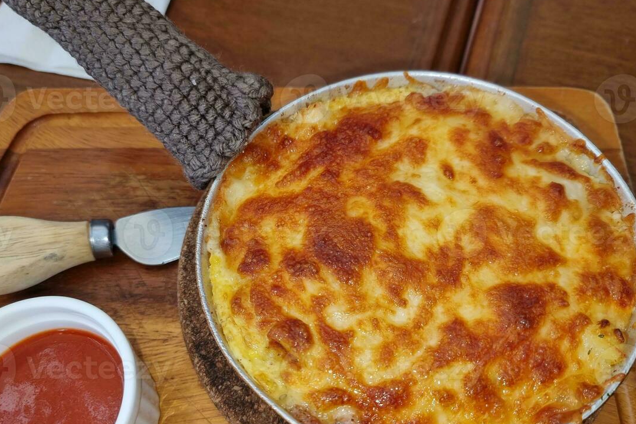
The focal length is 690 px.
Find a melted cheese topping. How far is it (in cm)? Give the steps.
Pixel: (422, 270)
Endpoints: (210, 230), (629, 310)
Size in pixels = √((629 − 210)² + (310 − 230)²) = 427 px
Real size ≈ 15.1 cm
Distance = focal length × real size ÷ size in pixels = 690 × 15.1 ÷ 427 = 24.4 cm
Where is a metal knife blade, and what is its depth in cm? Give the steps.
Pixel: (153, 234)
Endpoints: (115, 245), (190, 221)
Size in pixels = √((190 − 115)² + (245 − 221)²) = 79 px
Real size ≈ 3.4 cm
Distance = focal length × real size ÷ size in pixels = 690 × 3.4 ÷ 79 = 29.7 cm
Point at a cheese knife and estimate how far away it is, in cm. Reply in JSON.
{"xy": [55, 247], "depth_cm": 28.3}
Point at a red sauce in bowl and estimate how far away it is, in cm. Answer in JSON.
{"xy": [42, 412], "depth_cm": 24.5}
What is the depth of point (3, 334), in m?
0.257
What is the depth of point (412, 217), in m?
0.250
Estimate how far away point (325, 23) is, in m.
0.383
